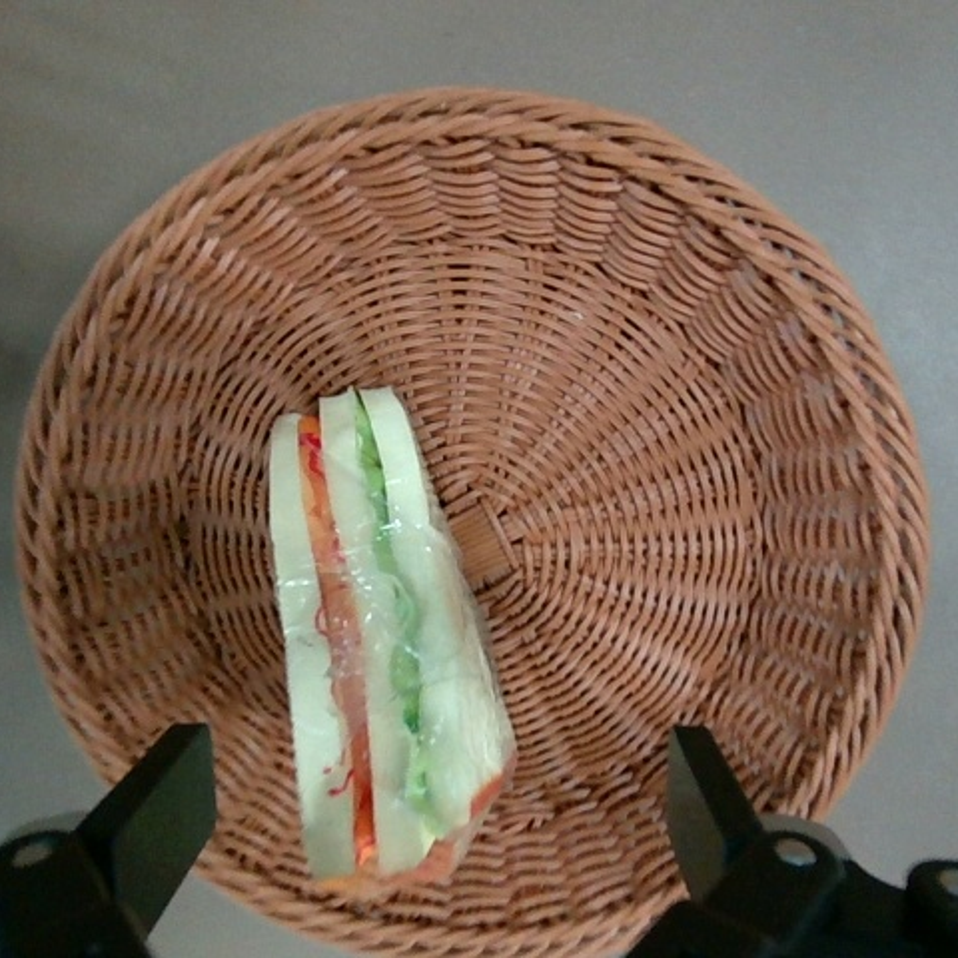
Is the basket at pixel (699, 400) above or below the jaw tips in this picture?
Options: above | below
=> above
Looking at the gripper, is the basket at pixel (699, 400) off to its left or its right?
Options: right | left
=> right
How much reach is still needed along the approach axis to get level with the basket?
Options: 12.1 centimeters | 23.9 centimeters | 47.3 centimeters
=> 12.1 centimeters
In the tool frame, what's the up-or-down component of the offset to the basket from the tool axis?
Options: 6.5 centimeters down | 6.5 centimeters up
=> 6.5 centimeters up
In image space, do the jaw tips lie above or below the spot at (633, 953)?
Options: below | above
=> above
